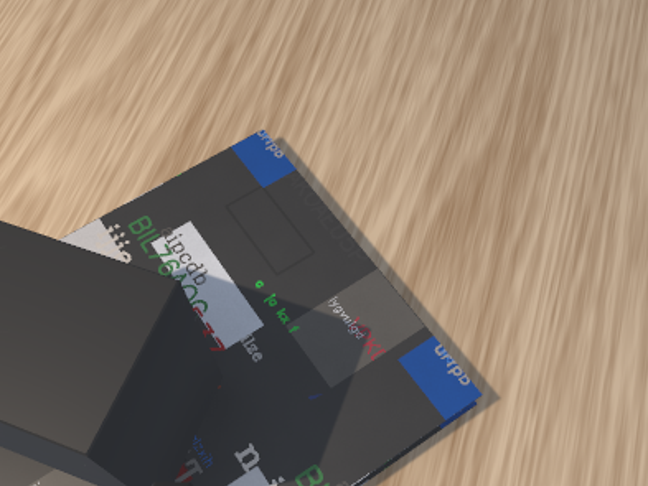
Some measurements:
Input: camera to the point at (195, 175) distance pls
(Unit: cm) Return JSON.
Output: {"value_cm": 30}
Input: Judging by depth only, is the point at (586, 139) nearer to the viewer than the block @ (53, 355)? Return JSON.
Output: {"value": false}
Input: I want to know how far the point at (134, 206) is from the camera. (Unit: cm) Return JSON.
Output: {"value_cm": 29}
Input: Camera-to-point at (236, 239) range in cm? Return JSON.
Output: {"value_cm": 28}
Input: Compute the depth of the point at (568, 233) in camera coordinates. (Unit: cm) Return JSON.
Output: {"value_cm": 29}
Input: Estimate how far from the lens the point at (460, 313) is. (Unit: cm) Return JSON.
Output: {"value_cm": 28}
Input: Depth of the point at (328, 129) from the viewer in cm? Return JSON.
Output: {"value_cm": 33}
